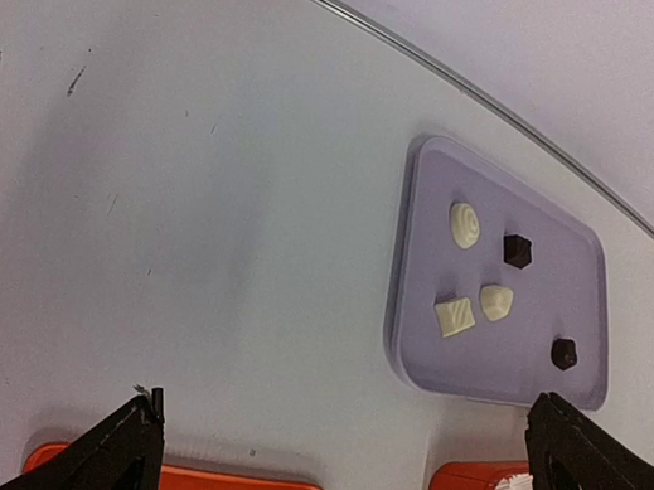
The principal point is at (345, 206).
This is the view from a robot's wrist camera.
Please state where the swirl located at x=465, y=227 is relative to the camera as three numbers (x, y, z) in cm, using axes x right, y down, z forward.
(10.1, 1.7, 35.4)
